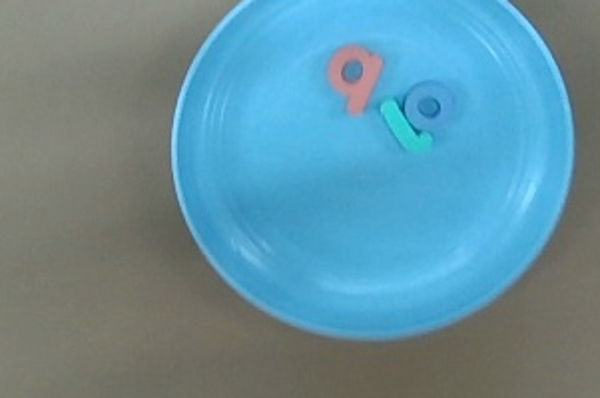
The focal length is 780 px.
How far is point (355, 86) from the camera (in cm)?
38.4
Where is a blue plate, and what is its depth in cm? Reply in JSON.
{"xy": [371, 219], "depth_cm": 40.6}
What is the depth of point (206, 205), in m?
0.390
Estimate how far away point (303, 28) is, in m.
0.374
